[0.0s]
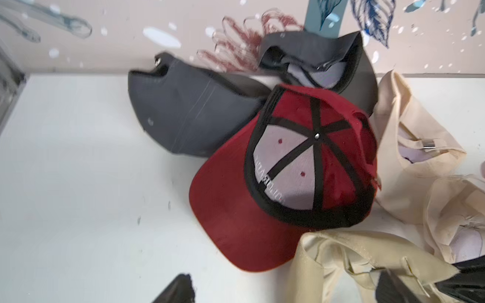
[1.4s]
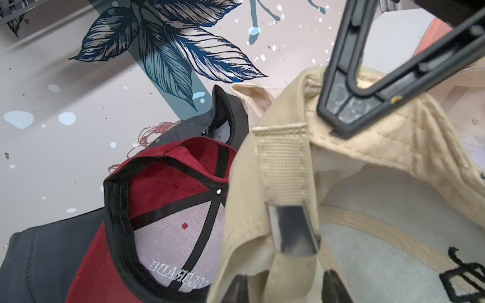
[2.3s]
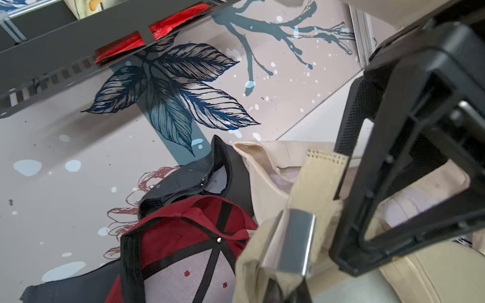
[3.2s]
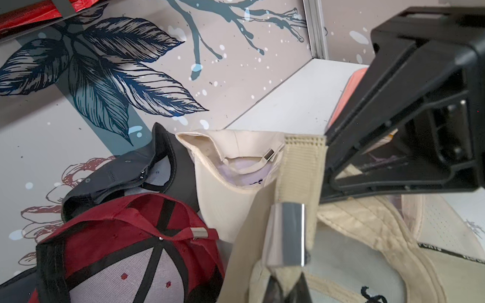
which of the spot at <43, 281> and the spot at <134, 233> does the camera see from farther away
spot at <134, 233>
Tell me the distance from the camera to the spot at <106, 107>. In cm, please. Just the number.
54.8
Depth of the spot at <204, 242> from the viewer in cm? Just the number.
31.7
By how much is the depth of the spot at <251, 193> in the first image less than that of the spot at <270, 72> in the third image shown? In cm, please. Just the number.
33.1
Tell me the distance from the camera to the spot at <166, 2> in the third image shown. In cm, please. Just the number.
36.6
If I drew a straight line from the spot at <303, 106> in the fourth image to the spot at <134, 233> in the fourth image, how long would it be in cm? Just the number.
43.3
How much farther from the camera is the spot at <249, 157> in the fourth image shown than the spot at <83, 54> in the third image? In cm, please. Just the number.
16.6
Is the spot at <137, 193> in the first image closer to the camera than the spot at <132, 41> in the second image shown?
yes
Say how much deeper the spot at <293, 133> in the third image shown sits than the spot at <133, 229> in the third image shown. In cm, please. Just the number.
30.8
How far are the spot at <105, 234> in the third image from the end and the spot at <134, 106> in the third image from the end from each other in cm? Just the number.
29.3
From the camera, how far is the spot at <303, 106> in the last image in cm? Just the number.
60.7
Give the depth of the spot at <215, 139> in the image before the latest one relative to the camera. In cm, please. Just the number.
57.6
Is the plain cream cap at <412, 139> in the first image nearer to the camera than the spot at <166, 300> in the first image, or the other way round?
spot at <166, 300> in the first image
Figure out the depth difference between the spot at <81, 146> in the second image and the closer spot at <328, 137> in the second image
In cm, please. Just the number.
44.4
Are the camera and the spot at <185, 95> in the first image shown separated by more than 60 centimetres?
no
